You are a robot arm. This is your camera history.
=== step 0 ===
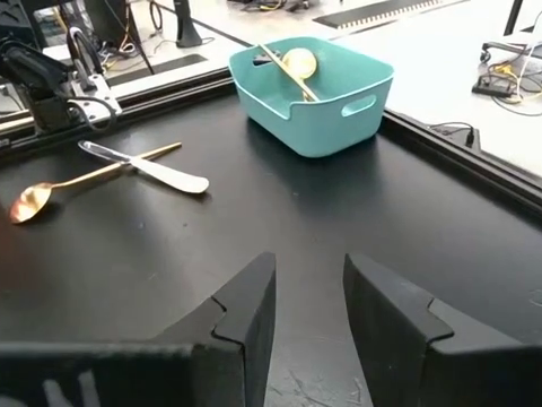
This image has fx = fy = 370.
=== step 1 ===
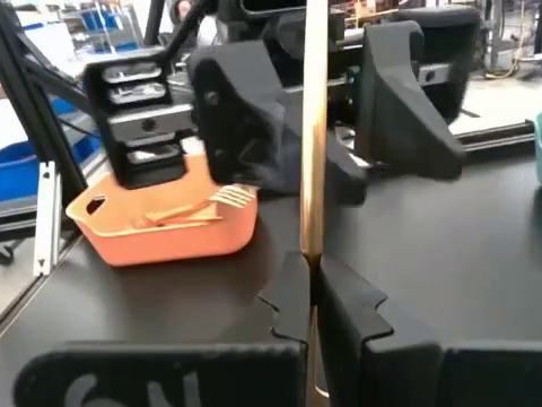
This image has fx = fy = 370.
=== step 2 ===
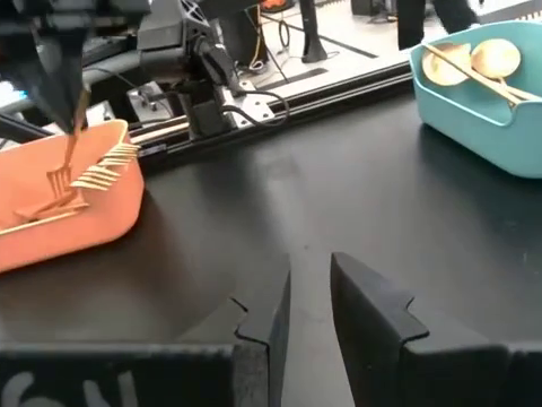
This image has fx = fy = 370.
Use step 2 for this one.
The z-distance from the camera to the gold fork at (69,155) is four hundred thirty-one millimetres.
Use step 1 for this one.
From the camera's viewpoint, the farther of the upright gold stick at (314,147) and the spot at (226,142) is the spot at (226,142).
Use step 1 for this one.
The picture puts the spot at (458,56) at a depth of one hundred eighty-seven millimetres.
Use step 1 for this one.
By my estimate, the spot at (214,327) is three hundred twenty-two millimetres from the camera.
